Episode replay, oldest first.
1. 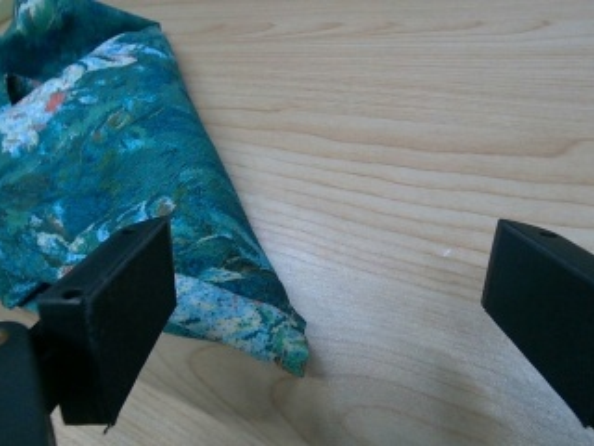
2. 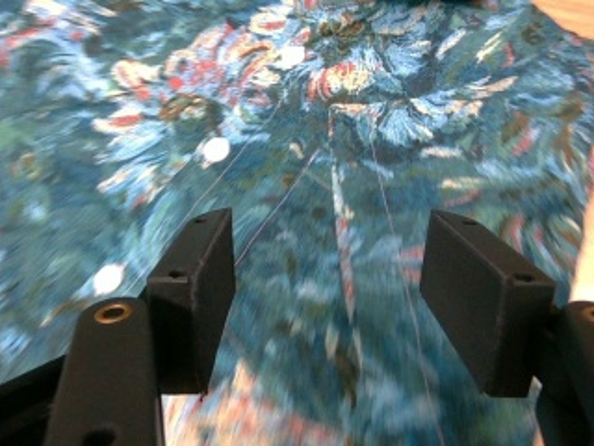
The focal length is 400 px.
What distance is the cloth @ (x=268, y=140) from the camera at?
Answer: 20.5 cm
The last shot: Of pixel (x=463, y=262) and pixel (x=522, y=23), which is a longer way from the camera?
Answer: Pixel (x=522, y=23)
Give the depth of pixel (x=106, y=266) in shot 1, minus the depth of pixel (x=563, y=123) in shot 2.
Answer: -12.4 cm
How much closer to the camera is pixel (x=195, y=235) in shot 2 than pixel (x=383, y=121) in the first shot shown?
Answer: 10.1 cm
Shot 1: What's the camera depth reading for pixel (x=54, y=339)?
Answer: 6.1 cm
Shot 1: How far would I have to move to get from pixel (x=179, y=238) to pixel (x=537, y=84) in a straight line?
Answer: 17.4 cm
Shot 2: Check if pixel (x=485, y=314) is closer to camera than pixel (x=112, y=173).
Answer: Yes
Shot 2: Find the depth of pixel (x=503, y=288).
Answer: 6.8 cm
